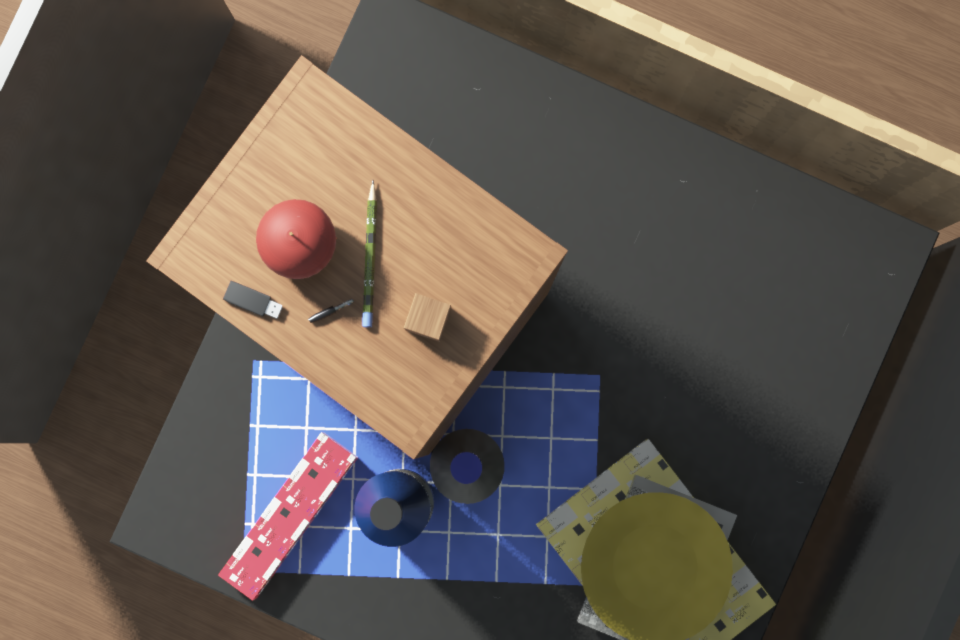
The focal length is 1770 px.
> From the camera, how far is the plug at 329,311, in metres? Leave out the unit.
1.52
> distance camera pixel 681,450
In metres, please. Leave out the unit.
1.98
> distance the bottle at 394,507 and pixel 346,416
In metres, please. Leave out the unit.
0.32
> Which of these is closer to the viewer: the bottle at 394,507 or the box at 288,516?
bottle
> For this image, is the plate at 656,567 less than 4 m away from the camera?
yes
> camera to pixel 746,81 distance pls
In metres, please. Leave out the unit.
1.79
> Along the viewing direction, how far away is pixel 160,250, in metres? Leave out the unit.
1.53
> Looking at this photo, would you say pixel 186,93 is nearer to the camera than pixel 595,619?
no
